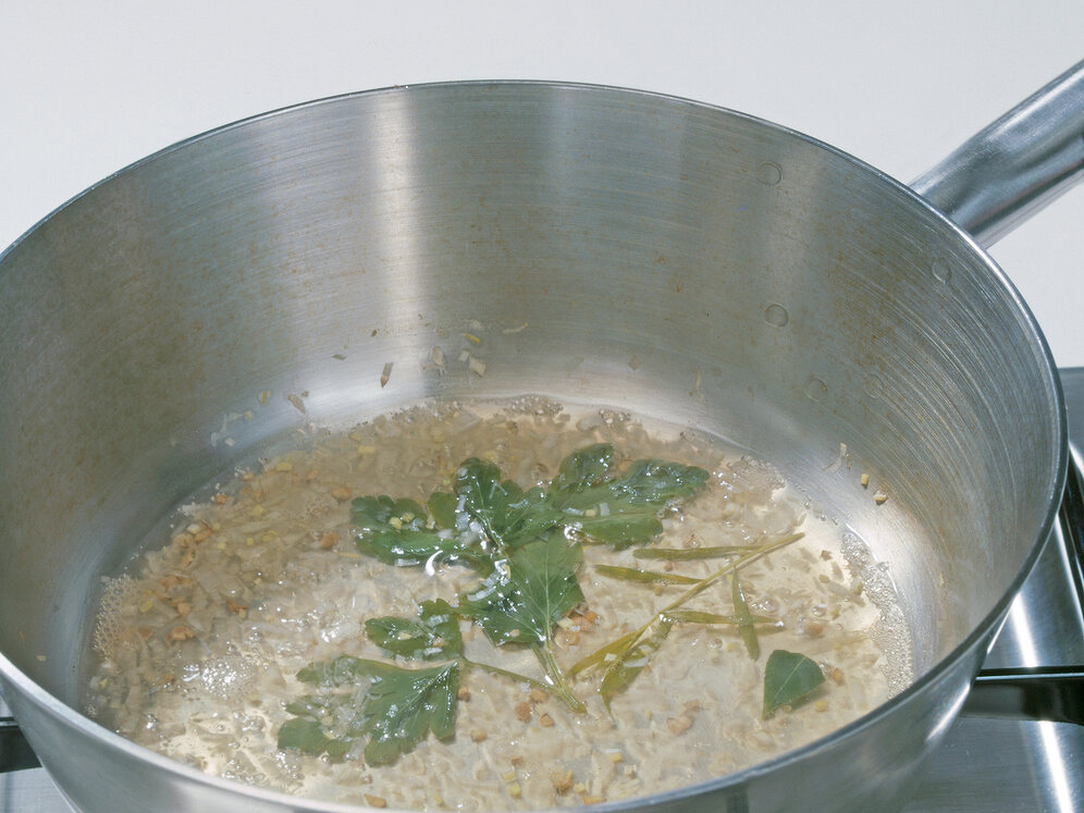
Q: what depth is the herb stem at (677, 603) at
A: 0.343 meters.
